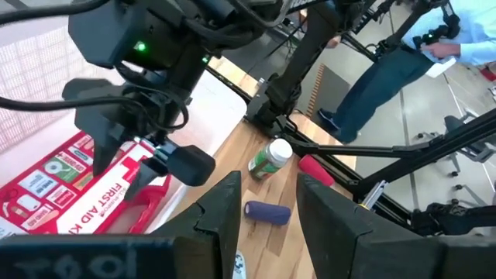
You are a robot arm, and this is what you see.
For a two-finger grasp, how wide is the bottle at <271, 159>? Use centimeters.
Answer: 6.0 cm
